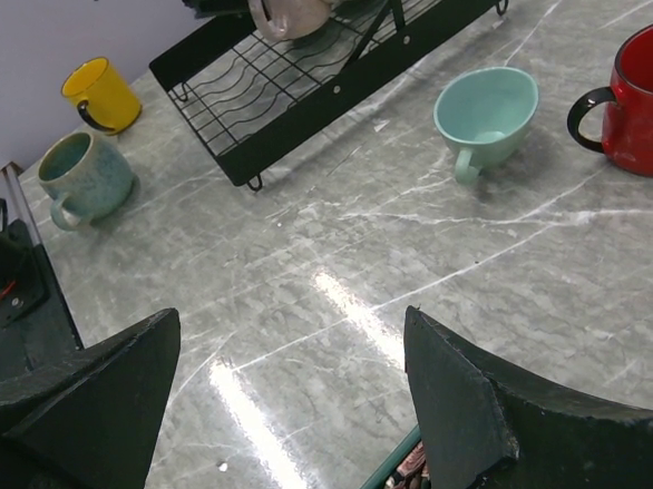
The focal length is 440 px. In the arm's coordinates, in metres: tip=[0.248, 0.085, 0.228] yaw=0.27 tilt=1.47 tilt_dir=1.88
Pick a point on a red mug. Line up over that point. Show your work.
Red mug: at (626, 134)
Spot straight below the gripper: (403, 447)
Error right in the picture ≈ 0.207 m
Error up in the picture ≈ 0.207 m
Picture right, in the arm's axes = (cos(yaw), sin(yaw)) = (cos(0.27), sin(0.27)) = (0.964, 0.267)
Picture up, in the arm's axes = (-sin(yaw), cos(yaw)) = (-0.267, 0.964)
Move = error right × picture right + error up × picture up = 0.207 × (0.964, 0.267) + 0.207 × (-0.267, 0.964) = (0.144, 0.255) m
Target = tip + move = (0.248, 0.085) + (0.144, 0.255) = (0.392, 0.340) m
Distance to move = √(0.144² + 0.255²) = 0.293 m
Already lined up (within 0.02 m)? 0.293 ≥ 0.02, so no
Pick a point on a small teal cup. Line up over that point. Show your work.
Small teal cup: at (486, 108)
Spot straight below the gripper: (403, 447)
Error right in the picture ≈ 0.120 m
Error up in the picture ≈ 0.292 m
Picture right, in the arm's axes = (cos(yaw), sin(yaw)) = (cos(0.27), sin(0.27)) = (0.964, 0.267)
Picture up, in the arm's axes = (-sin(yaw), cos(yaw)) = (-0.267, 0.964)
Move = error right × picture right + error up × picture up = 0.120 × (0.964, 0.267) + 0.292 × (-0.267, 0.964) = (0.038, 0.314) m
Target = tip + move = (0.248, 0.085) + (0.038, 0.314) = (0.286, 0.399) m
Distance to move = √(0.038² + 0.314²) = 0.316 m
Already lined up (within 0.02 m)? 0.316 ≥ 0.02, so no
